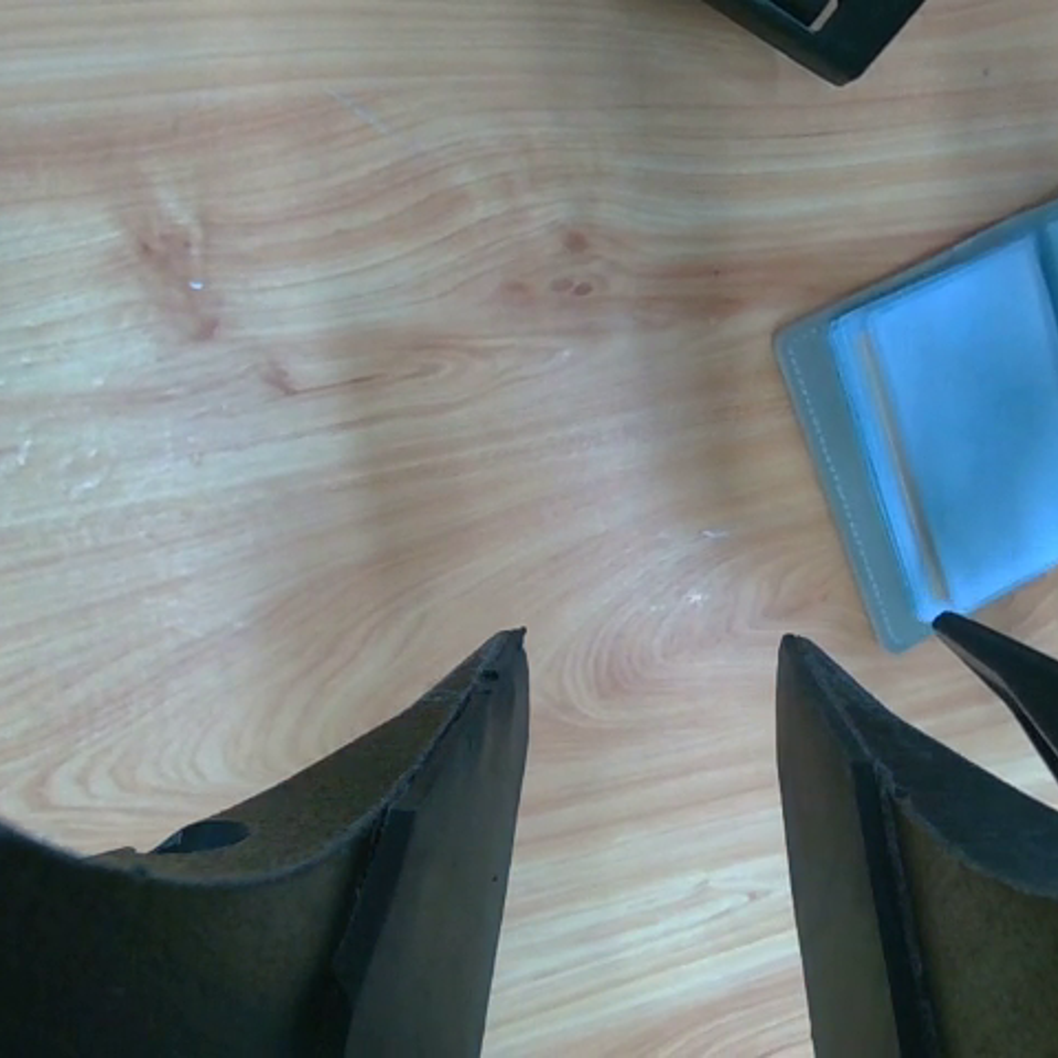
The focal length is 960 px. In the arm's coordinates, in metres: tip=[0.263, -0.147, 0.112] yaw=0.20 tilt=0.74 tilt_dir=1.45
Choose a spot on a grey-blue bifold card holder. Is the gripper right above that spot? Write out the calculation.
Grey-blue bifold card holder: pixel (995, 446)
Going straight down, the gripper lands at: (535, 526)
Offset right in the picture ≈ 0.130 m
Offset up in the picture ≈ 0.021 m
Picture right, in the arm's axes = (cos(yaw), sin(yaw)) = (cos(0.20), sin(0.20)) = (0.980, 0.199)
Picture up, in the arm's axes = (-sin(yaw), cos(yaw)) = (-0.199, 0.980)
Move = offset right · picture right + offset up · picture up = 0.130 · (0.980, 0.199) + 0.021 · (-0.199, 0.980) = (0.123, 0.046) m
Target = tip + move = (0.263, -0.147) + (0.123, 0.046) = (0.386, -0.101) m
Length of the move = √(0.123² + 0.046²) = 0.131 m
Lined up (within 0.02 m)? 0.131 ≥ 0.02, so no
